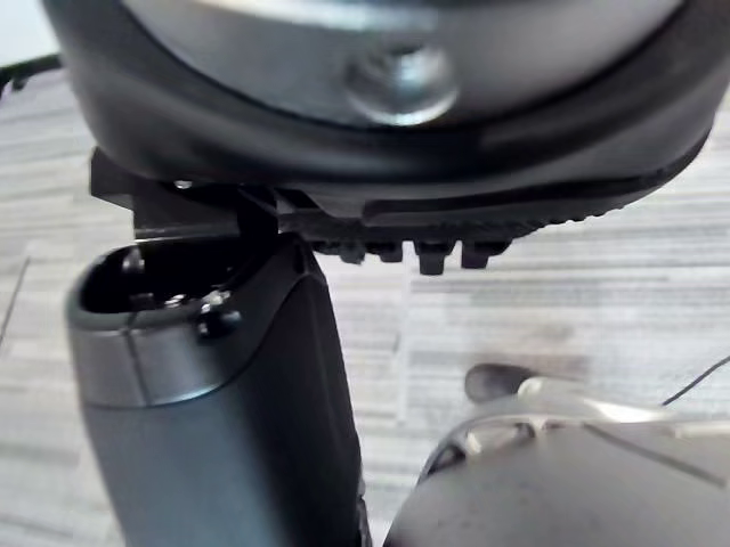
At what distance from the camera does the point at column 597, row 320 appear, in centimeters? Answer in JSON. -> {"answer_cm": 54.4}
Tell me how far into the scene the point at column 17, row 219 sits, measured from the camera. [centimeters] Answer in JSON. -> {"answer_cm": 86.1}
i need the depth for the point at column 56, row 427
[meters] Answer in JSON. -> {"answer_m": 0.745}
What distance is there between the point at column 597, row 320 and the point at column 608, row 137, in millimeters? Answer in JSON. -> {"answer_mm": 592}
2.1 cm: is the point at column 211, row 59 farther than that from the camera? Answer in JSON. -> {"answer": true}
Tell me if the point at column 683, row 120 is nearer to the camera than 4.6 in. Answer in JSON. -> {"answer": true}
